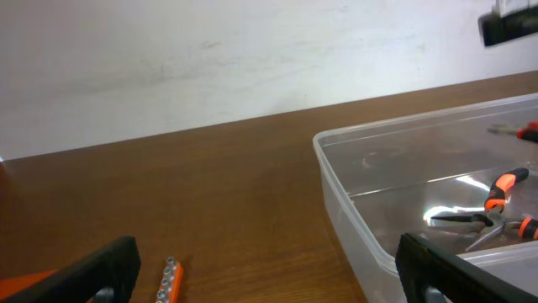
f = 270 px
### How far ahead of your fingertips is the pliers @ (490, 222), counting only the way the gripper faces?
Approximately 15.0 cm

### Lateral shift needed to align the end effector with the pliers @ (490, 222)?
23.0 cm to the right

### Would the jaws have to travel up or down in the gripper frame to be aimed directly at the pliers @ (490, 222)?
Down

